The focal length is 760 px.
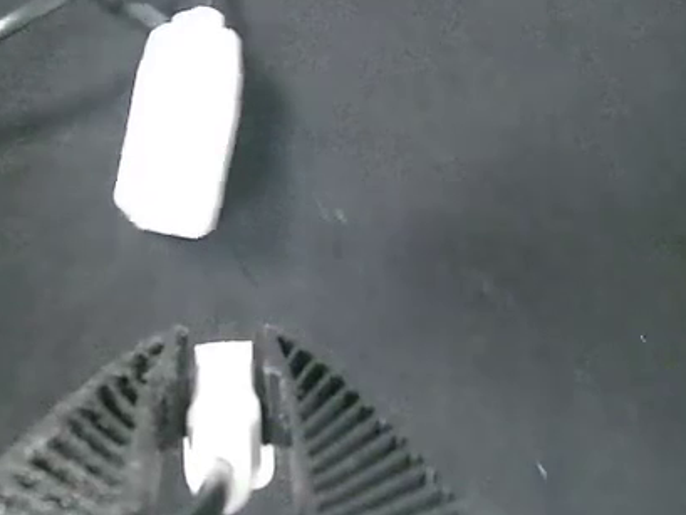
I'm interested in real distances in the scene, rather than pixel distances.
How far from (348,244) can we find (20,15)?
0.372ft

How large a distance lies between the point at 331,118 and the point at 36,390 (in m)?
0.108

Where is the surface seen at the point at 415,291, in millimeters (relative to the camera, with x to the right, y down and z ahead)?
(19, 9, 201)

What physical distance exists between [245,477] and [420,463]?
0.032 metres

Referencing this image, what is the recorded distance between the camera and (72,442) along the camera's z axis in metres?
0.096

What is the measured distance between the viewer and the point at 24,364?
0.200m

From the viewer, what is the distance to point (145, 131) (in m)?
0.188

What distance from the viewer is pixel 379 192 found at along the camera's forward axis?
0.204 meters

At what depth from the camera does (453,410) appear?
19.9 cm

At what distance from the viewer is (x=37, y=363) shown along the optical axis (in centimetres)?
20.0

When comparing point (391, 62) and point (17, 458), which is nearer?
point (17, 458)

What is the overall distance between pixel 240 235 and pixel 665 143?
0.112 metres

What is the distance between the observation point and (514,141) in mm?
205

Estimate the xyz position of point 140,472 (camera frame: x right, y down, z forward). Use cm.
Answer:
(-2.5, 2.7, 9.4)

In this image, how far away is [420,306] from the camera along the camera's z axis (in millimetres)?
201

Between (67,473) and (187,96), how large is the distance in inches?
4.67

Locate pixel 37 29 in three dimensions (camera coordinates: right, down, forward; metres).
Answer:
(-0.086, -0.065, 0.209)

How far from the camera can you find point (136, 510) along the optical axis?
8.9 centimetres

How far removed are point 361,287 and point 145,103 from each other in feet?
0.240

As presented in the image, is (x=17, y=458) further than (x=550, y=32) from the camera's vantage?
No
